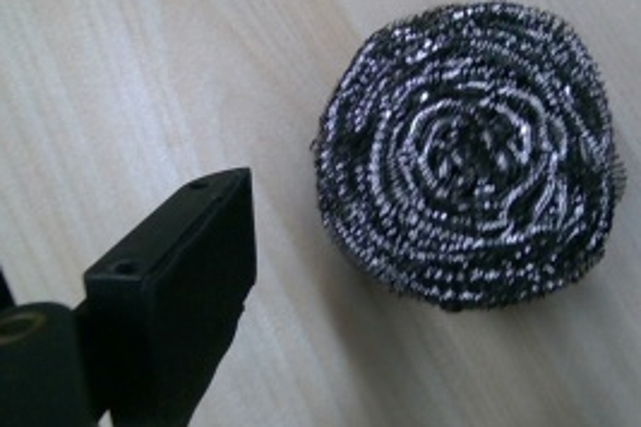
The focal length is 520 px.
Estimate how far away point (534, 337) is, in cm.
12.3
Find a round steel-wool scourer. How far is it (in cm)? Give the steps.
Location: (469, 152)
Opposite edges: (446, 5), (483, 308)
Apparent size = √((483 - 446)² + (308 - 5)²) = 305 px
Physical size ≈ 5.6 cm
Distance from the camera = focal length · physical size / apparent size = 520 · 5.6 / 305 = 9.5 cm
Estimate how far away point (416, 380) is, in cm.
12.3
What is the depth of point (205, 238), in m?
0.074
